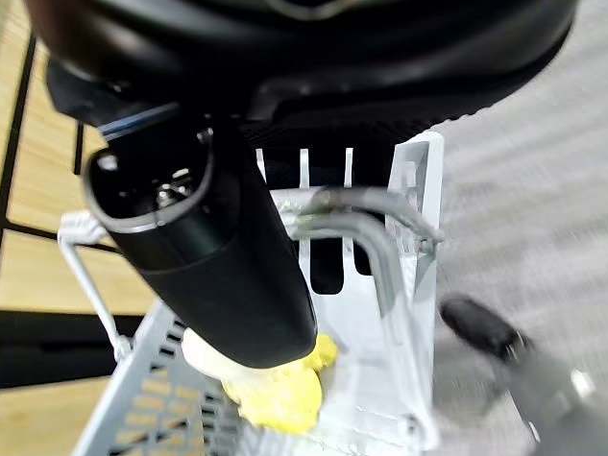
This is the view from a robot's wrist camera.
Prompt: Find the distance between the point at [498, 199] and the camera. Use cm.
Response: 58.4 centimeters

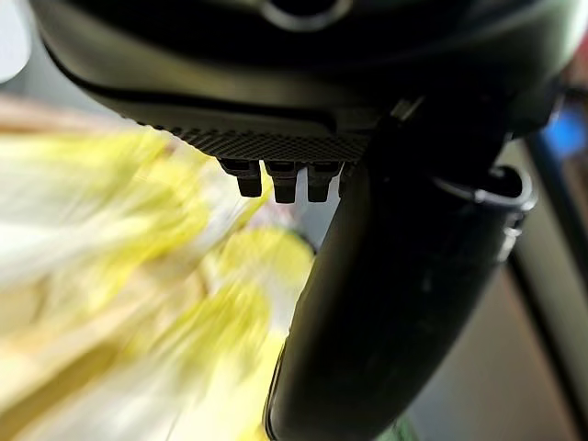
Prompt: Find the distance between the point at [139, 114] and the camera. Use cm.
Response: 6.3 centimeters

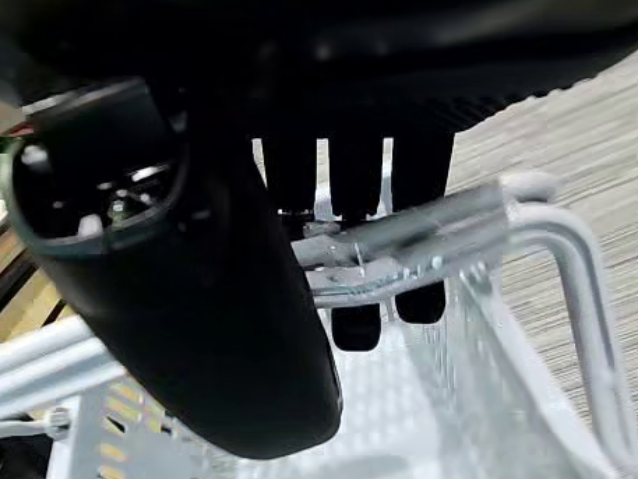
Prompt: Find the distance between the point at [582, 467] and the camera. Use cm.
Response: 16.5 centimeters

